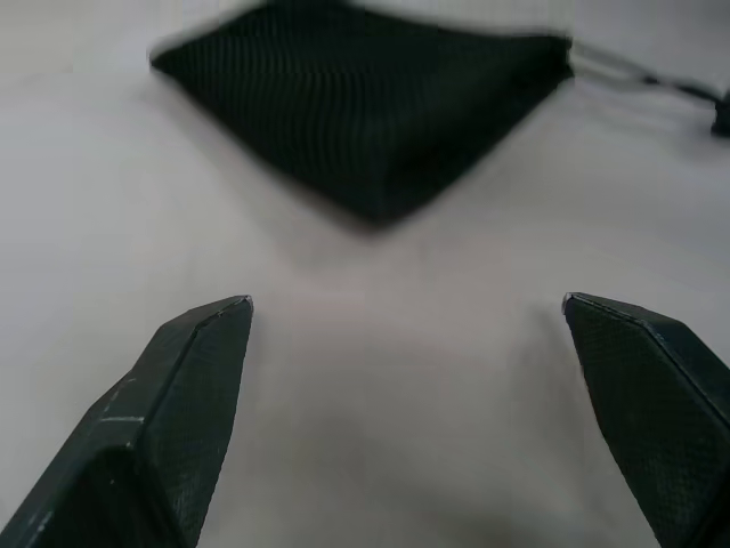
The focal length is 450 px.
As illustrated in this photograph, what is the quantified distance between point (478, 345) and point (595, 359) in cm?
2.5

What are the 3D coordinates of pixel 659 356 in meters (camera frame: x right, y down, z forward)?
(0.046, 0.013, 0.069)

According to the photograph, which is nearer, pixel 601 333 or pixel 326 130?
pixel 601 333

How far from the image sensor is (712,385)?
0.062m

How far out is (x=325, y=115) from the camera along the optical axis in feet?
0.464

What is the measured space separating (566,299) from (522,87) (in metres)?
0.088

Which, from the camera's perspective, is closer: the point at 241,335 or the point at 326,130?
the point at 241,335

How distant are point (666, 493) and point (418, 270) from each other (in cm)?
6.8

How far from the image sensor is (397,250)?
4.73 inches

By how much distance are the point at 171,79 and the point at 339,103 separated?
0.083 metres

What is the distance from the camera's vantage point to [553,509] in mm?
80

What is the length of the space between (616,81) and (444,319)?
11.4 cm

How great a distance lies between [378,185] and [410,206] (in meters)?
0.011

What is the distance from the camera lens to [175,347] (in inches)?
2.72

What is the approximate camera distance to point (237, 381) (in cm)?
8.8

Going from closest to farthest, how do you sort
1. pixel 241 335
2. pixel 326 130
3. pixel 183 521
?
1. pixel 183 521
2. pixel 241 335
3. pixel 326 130

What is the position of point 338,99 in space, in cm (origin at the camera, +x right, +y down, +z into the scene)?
(-0.9, -5.7, 14.5)

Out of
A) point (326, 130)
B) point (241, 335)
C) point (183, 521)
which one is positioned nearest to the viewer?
point (183, 521)

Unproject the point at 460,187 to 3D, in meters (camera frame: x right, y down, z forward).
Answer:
(0.028, -0.026, 0.131)

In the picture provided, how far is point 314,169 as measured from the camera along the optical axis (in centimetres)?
13.6

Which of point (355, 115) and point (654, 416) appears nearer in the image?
point (654, 416)

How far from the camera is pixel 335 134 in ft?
0.447

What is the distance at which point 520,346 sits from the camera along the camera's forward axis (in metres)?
0.101
